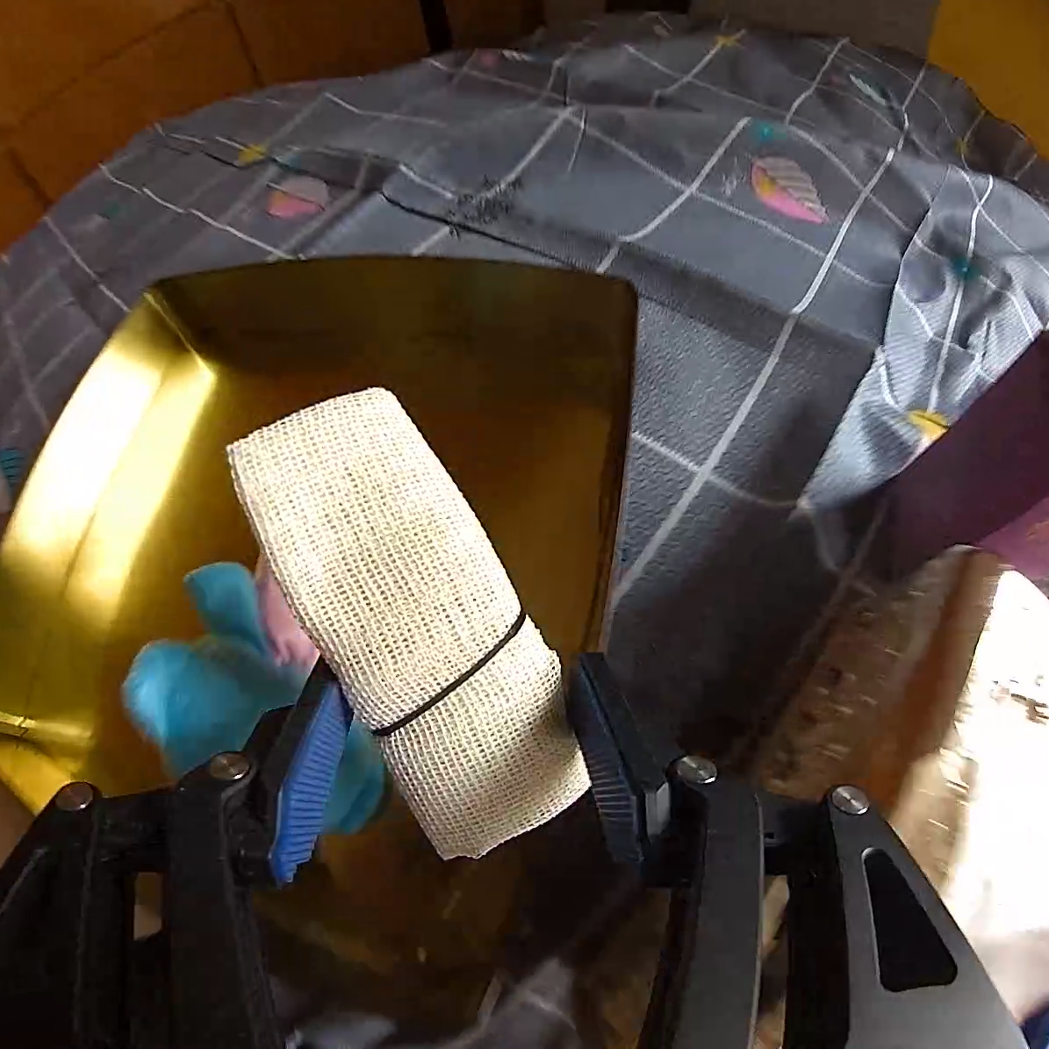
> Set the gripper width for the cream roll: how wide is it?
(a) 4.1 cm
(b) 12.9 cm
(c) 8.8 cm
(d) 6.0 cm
a
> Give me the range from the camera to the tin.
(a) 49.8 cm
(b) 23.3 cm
b
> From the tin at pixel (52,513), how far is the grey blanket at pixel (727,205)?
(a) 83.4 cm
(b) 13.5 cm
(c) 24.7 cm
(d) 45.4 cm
d
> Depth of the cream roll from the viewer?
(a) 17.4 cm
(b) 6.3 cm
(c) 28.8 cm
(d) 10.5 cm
d
